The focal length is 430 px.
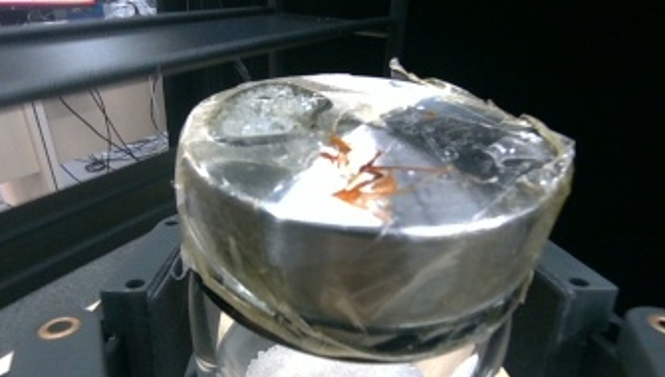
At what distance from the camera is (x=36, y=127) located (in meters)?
1.410

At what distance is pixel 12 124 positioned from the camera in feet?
4.409

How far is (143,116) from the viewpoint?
1.745 meters

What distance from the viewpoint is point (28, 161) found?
1.419m

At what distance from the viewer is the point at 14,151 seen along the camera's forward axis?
4.496ft

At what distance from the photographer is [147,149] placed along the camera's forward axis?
1.792 metres
